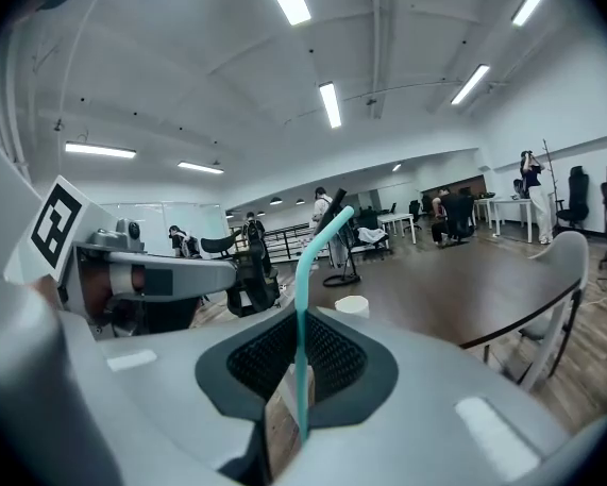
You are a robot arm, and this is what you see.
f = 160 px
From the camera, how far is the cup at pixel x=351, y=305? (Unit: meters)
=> 0.486 meters
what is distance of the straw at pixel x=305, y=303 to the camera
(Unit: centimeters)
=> 10.7 centimeters
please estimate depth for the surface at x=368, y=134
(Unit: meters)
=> 3.284 meters
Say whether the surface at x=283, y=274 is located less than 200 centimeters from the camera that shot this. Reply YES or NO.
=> NO
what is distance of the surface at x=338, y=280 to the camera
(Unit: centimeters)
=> 89.3 centimeters
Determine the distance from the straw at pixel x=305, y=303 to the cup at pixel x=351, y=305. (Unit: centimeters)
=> 43.7 centimeters
